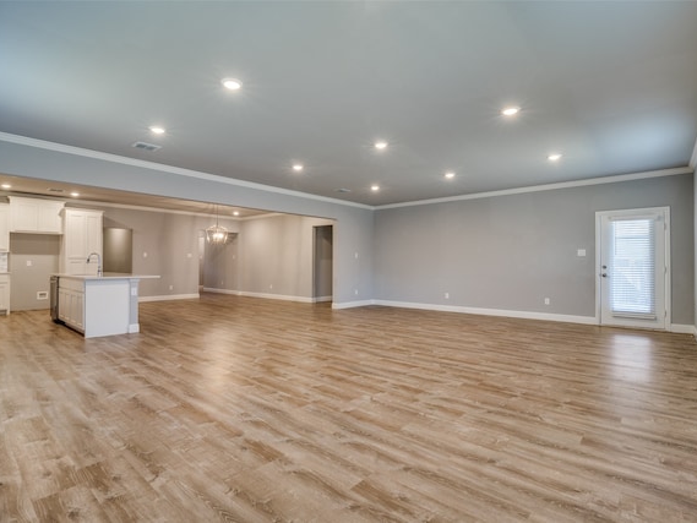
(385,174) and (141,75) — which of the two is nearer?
(141,75)

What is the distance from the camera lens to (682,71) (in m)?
3.07

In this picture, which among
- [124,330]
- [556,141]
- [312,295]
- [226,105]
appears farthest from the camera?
[312,295]

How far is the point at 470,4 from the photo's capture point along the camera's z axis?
2.24 metres

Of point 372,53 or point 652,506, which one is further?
point 372,53

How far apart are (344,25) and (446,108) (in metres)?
1.67

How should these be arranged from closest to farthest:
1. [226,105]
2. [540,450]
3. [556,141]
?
[540,450] → [226,105] → [556,141]

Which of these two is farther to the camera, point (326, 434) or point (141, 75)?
point (141, 75)

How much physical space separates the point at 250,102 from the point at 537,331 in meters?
5.66

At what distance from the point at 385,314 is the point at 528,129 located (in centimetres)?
503

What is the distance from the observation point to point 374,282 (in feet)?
33.8

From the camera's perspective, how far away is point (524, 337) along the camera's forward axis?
5.79 meters

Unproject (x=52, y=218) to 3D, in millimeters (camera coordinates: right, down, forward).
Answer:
(-6898, -998, 8410)

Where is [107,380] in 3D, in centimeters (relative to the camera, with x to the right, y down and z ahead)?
(-236, 116, 355)

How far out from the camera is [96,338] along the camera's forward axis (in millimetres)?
5456

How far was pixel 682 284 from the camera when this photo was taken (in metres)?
6.10

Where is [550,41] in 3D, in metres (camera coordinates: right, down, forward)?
(1.42, -1.55, 2.63)

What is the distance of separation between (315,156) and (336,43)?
2800 millimetres

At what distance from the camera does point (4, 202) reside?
26.2 feet

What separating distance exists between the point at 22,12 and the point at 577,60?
387 centimetres

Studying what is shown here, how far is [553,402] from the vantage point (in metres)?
3.10

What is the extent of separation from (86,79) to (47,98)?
0.74 metres

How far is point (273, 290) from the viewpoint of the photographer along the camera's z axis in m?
11.6
